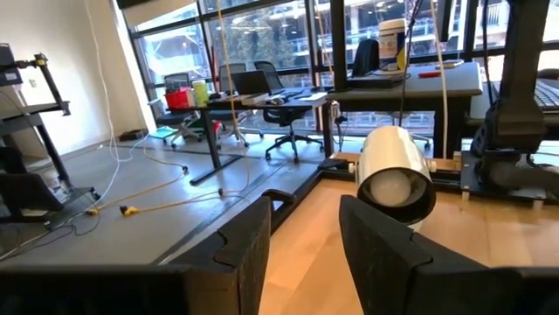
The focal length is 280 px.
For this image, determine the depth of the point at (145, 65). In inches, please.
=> 185.2 in from the camera.
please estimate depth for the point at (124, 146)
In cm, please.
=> It's about 468.1 cm away.
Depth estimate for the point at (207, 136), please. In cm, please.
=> It's about 322.8 cm away.
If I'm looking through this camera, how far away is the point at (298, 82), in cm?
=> Its depth is about 365.8 cm.
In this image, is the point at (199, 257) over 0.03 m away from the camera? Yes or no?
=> yes
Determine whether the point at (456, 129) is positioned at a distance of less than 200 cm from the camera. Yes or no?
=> yes
